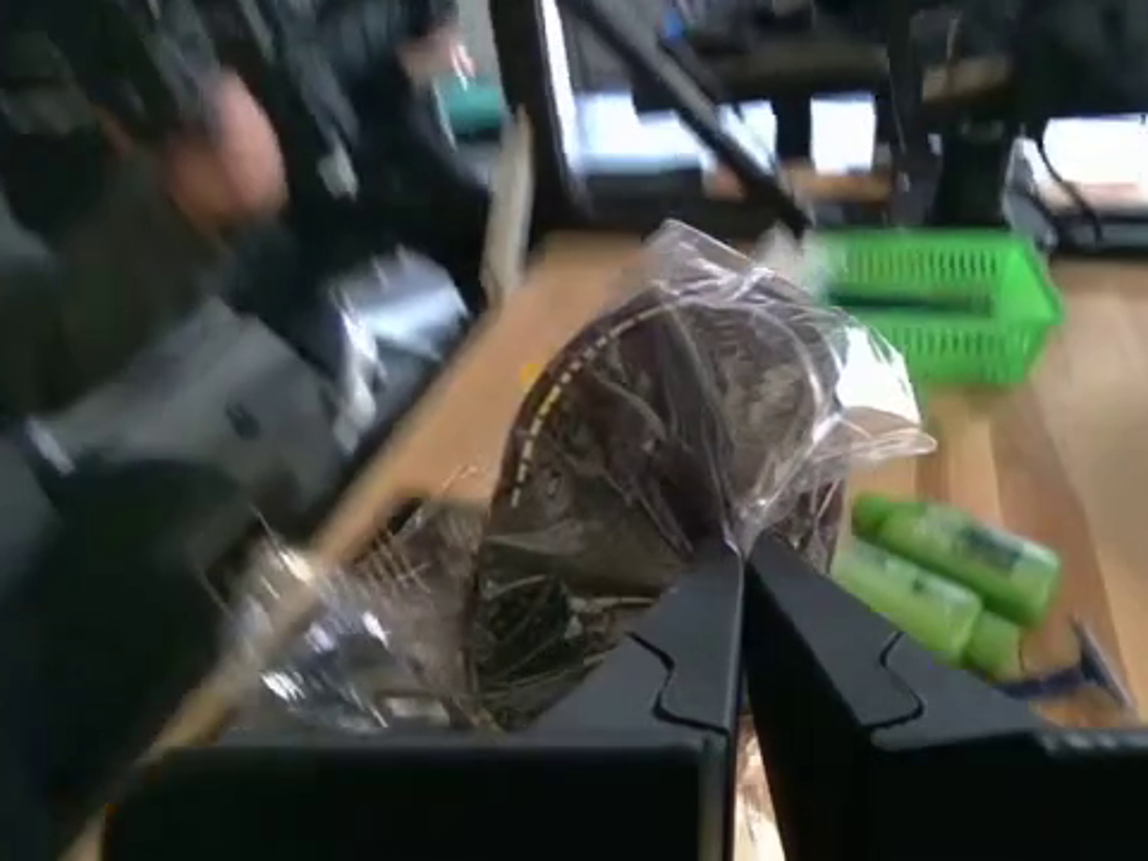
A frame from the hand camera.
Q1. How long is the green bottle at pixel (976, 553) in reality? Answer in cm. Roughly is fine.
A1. 10 centimeters

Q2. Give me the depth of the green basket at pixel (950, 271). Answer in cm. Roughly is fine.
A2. 54 centimeters

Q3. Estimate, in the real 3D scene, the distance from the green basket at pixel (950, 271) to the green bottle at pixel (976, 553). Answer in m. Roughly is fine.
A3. 0.26 meters

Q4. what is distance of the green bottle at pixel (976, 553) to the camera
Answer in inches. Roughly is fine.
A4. 14 inches

